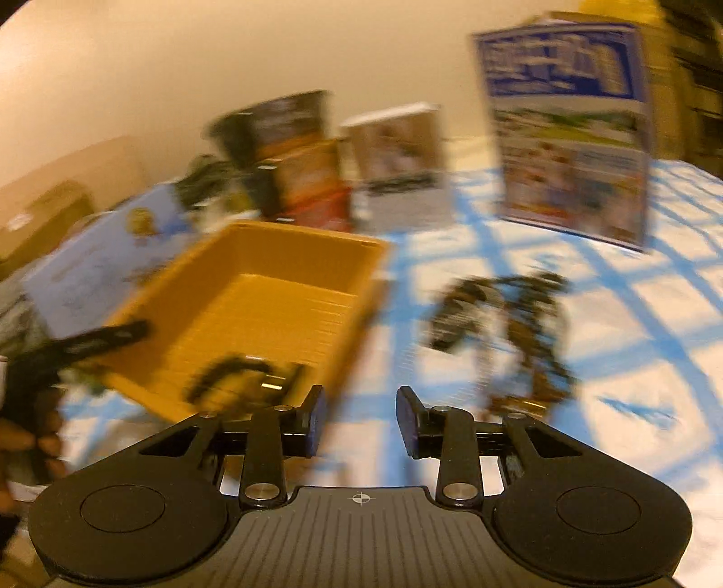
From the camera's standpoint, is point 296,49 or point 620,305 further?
point 296,49

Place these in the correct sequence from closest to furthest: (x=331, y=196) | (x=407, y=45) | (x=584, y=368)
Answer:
(x=584, y=368)
(x=331, y=196)
(x=407, y=45)

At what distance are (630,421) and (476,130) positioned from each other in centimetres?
123.1

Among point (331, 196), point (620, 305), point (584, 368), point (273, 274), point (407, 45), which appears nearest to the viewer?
point (584, 368)

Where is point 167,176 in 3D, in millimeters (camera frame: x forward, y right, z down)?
(1281, -898, -627)

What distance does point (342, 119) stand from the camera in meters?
1.127

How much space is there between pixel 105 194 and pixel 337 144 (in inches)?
46.48

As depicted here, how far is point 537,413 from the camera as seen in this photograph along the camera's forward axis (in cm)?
19.5

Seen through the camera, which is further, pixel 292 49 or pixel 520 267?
pixel 292 49

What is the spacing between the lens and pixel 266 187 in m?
0.467

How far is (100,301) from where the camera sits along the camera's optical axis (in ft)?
1.184

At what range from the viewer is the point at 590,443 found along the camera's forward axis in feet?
0.541

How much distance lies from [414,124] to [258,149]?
0.732 feet

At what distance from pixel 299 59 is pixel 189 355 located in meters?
1.203

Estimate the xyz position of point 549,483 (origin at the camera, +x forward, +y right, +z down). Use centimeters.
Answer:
(5.3, 3.8, 3.4)

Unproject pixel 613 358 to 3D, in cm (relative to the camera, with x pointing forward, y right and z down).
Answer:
(21.0, 19.9, 3.6)

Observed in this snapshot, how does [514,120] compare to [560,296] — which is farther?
[514,120]

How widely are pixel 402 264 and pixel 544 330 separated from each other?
0.212m

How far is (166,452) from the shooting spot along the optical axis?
6.9cm

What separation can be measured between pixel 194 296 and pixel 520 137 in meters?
0.451

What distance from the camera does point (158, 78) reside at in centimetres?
100.2

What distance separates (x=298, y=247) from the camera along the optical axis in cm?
39.0

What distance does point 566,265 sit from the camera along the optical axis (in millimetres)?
329
